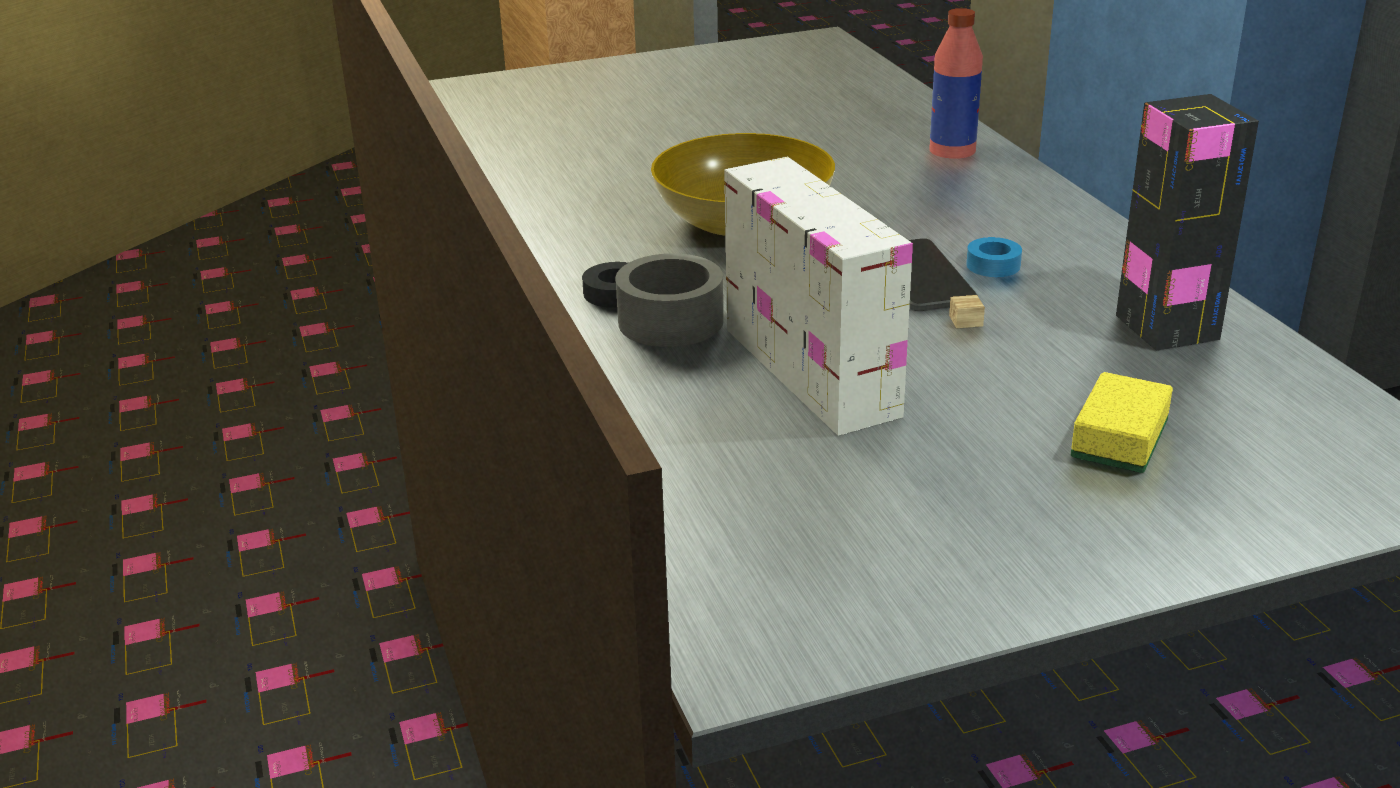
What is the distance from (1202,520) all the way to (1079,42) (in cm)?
202.3

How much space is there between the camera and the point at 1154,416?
118.2 centimetres

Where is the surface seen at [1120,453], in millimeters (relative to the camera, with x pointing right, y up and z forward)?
(333, -47, 1172)

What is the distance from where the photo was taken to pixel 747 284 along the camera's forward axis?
132.6 cm

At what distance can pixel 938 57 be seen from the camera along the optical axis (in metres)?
1.707

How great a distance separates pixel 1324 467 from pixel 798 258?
450 millimetres

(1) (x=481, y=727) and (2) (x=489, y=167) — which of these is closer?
(2) (x=489, y=167)

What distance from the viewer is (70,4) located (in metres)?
3.225

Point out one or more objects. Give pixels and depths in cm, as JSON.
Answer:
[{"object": "bottle", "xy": [956, 88], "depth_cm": 170.8}]

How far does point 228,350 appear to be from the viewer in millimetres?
3075

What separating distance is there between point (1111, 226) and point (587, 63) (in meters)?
0.840

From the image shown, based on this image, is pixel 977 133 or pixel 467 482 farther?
pixel 977 133

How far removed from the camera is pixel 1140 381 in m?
1.230

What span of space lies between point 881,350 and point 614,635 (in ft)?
1.286

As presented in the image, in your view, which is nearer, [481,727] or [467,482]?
[467,482]

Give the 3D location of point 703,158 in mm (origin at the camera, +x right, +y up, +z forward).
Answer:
(4, 264, 1658)

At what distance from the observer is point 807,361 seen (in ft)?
4.100

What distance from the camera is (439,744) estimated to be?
6.782 ft
